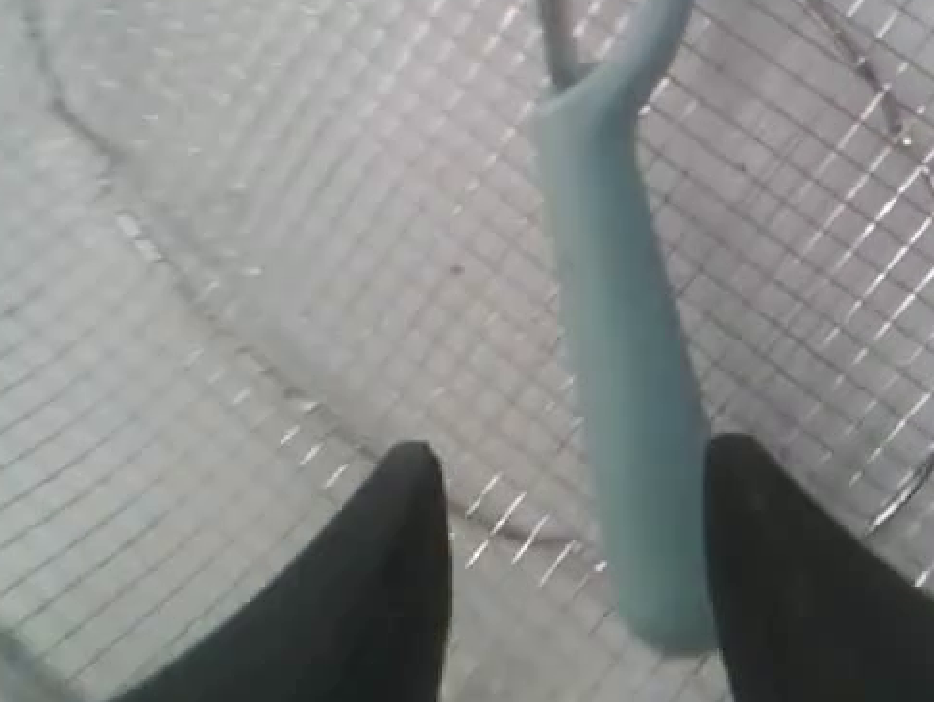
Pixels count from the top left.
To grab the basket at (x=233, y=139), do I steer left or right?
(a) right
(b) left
b
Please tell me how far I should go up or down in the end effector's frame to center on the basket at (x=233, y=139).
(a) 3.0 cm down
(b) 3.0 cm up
b
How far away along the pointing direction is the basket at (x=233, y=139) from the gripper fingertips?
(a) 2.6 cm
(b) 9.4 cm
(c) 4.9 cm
b
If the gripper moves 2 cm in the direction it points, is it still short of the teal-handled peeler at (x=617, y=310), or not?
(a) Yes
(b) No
a
